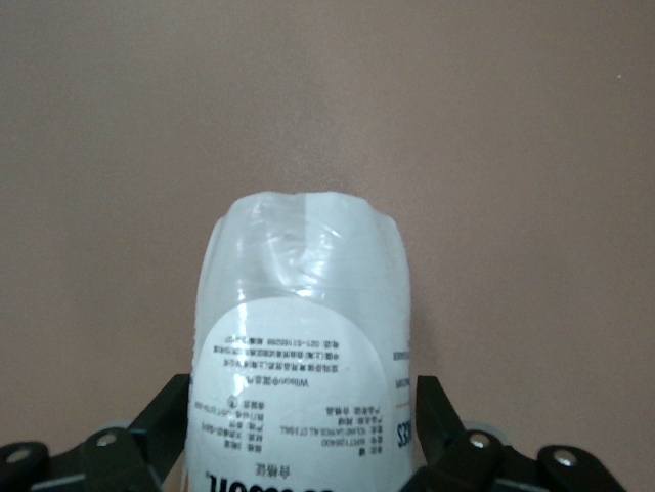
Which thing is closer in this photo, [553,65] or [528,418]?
[528,418]

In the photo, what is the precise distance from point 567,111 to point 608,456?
0.161 m

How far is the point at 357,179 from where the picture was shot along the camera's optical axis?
19.5 cm

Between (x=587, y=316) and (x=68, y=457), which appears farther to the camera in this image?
(x=587, y=316)

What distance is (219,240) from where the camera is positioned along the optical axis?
0.419ft

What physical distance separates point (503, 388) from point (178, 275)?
156 millimetres

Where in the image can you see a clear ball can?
(302, 328)

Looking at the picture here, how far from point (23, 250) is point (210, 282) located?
0.132m

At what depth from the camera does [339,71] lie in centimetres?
20.8

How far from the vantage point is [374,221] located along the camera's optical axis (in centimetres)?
12.7

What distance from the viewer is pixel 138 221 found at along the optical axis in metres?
0.193

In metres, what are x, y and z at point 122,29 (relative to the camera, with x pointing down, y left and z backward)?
(-0.123, 0.116, -0.218)

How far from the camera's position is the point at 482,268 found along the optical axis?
184 mm

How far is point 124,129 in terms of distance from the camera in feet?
0.671

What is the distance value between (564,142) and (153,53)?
22.0cm

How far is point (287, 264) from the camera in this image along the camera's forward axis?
115 millimetres

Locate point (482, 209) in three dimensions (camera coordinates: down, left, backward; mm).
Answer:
(-20, -73, -190)
